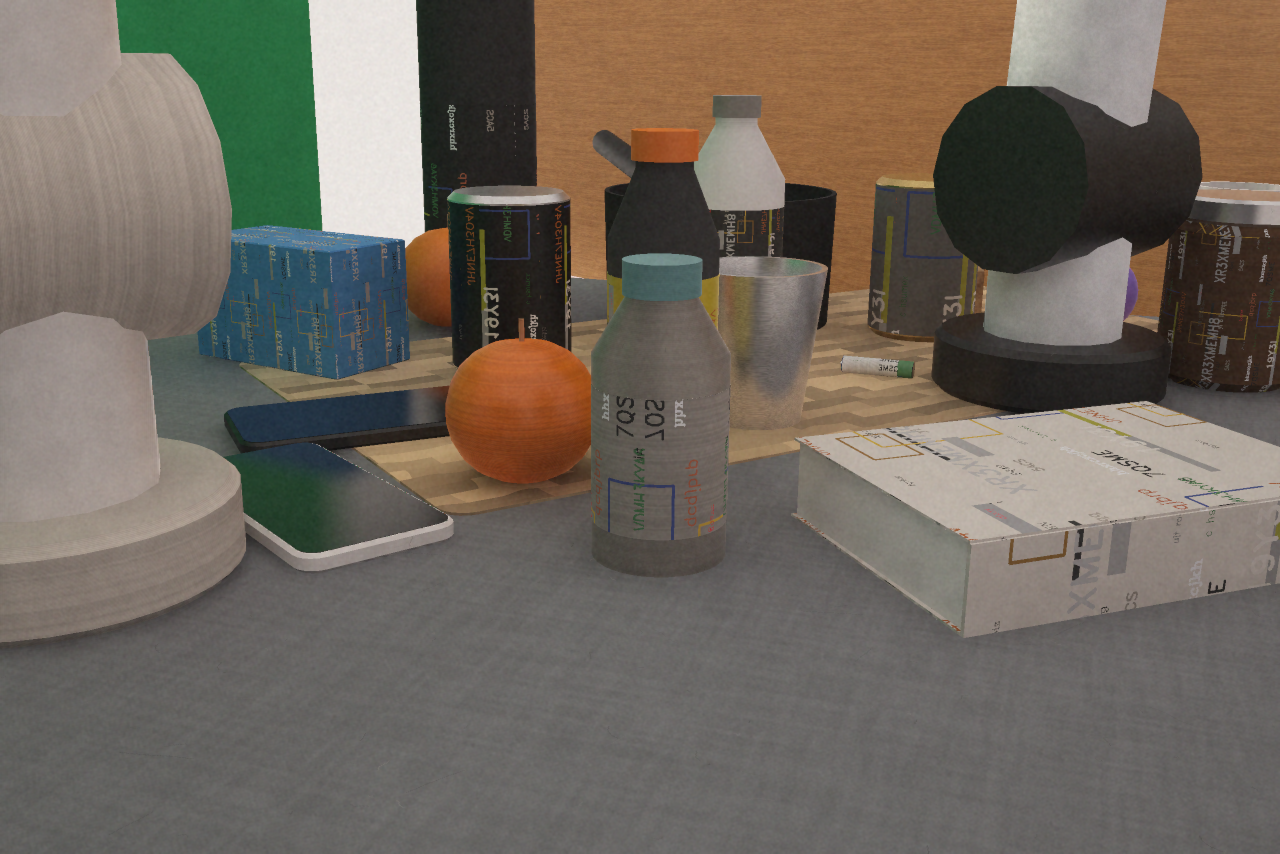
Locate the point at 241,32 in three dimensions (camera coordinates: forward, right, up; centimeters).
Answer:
(107.4, -33.9, 33.5)

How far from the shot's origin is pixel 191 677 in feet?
1.305

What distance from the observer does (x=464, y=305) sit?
75.5 centimetres

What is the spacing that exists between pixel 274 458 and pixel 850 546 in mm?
270

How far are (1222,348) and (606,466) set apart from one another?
447mm

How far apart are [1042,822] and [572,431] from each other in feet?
0.928

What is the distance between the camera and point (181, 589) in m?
0.442

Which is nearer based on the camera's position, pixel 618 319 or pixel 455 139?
pixel 618 319

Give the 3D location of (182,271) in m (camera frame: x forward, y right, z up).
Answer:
(0.437, -0.158, 0.054)

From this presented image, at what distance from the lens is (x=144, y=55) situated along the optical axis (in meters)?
0.446

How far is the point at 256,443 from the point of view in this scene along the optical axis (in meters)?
0.608

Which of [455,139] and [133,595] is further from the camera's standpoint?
[455,139]

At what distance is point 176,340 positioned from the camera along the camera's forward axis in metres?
0.869

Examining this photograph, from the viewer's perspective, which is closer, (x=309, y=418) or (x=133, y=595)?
(x=133, y=595)

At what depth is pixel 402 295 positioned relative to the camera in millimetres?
798

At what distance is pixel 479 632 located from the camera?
0.431 m

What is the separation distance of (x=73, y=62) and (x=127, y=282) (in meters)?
0.072
